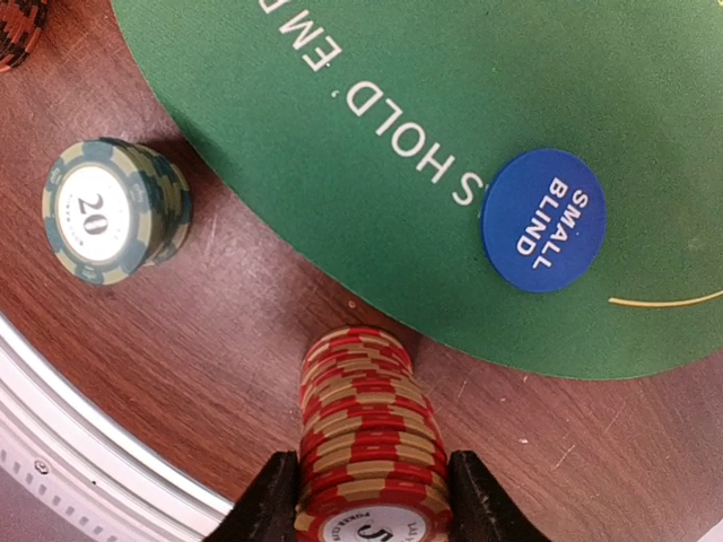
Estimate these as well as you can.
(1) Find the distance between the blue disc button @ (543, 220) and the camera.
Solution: Maybe 4.6in.
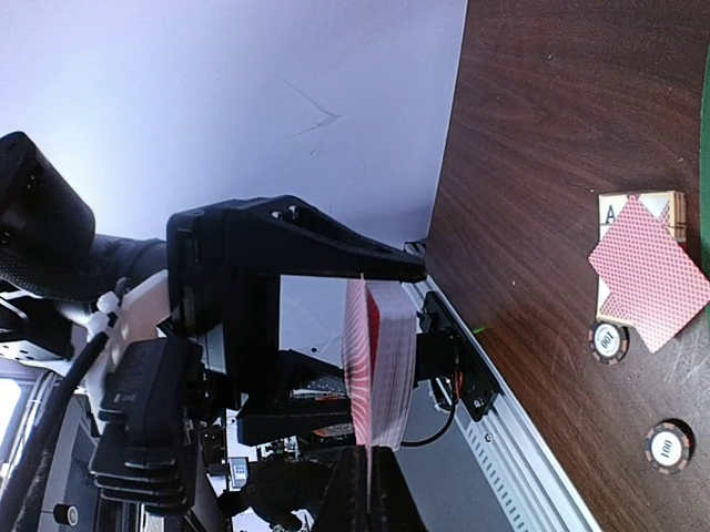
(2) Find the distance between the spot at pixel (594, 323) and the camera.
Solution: Maybe 10.3in.
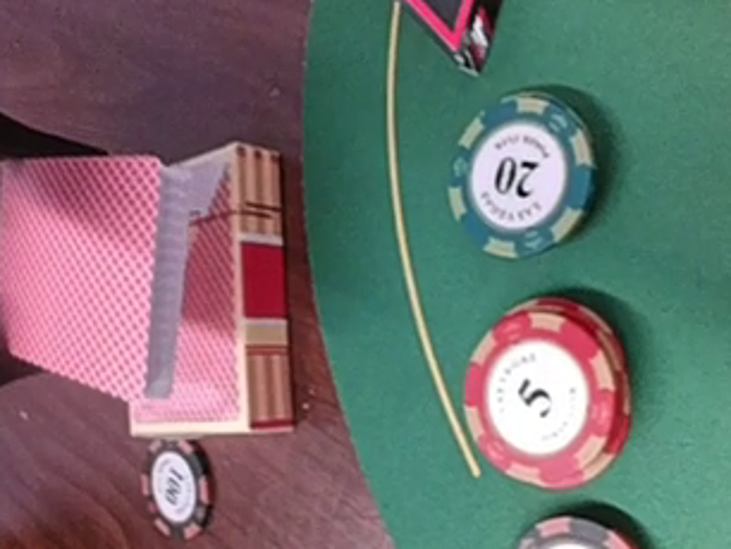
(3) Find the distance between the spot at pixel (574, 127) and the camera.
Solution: Maybe 7.3in.
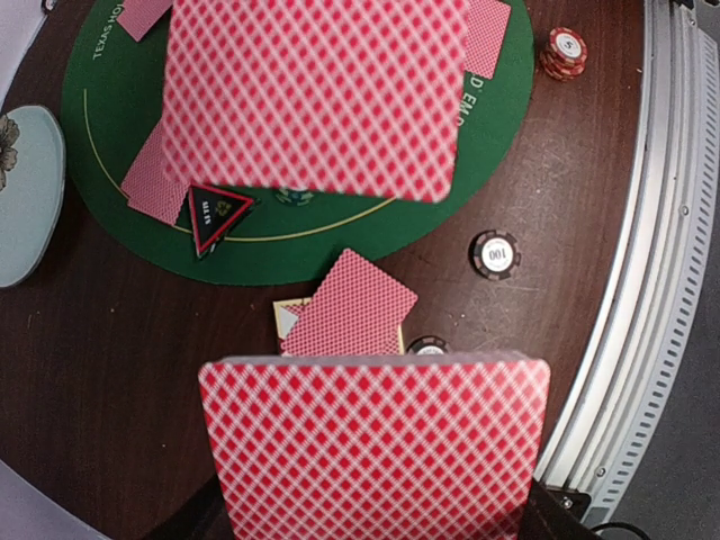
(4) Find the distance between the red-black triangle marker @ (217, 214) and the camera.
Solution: Maybe 10.8in.
